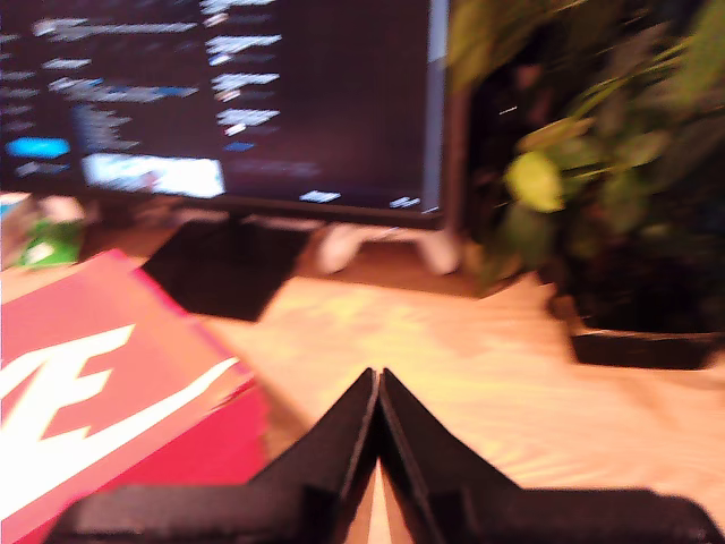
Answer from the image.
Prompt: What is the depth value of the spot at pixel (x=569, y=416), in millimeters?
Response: Looks like 422 millimeters.

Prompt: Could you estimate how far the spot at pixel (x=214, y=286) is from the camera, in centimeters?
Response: Roughly 58.8 centimeters.

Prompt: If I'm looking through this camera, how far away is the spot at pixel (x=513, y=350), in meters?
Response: The depth is 0.485 meters.

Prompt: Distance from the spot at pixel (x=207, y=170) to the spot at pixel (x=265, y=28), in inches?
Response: Approximately 5.7 inches.

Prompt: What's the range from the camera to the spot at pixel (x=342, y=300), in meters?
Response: Somewhere near 0.561 meters.

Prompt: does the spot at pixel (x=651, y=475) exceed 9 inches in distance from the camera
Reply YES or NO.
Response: YES.

